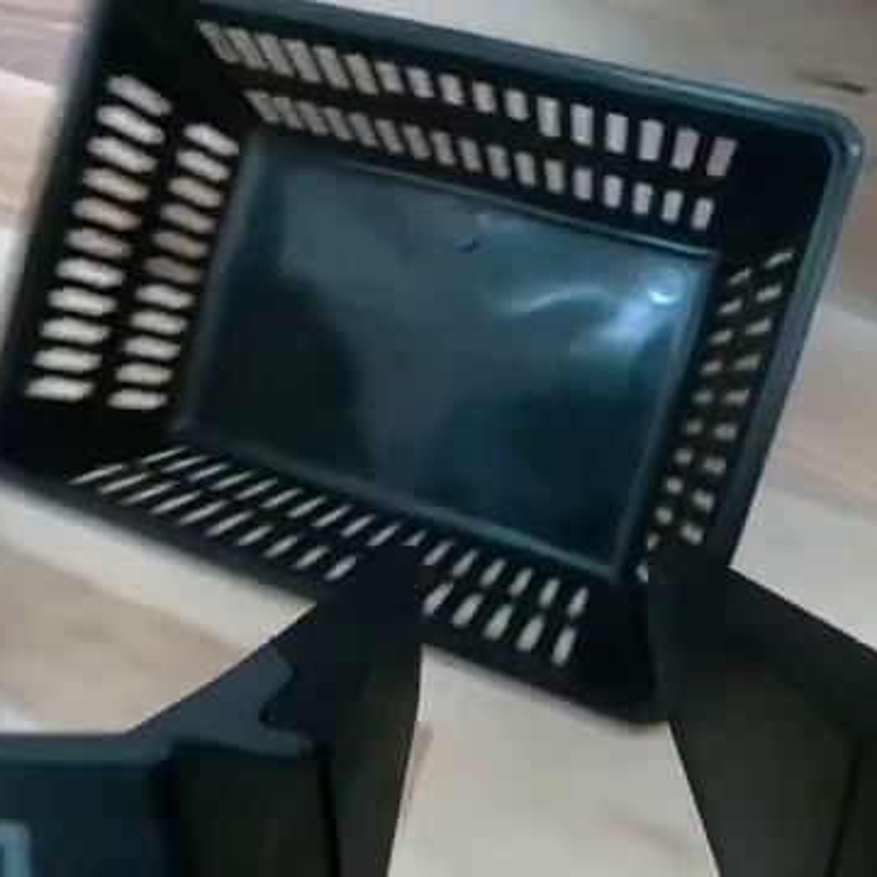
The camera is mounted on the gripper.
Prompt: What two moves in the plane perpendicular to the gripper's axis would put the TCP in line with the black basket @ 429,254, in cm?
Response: Shift 1.9 cm left and 3.0 cm up.

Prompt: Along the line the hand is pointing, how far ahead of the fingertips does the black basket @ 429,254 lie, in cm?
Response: Roughly 11.5 cm.

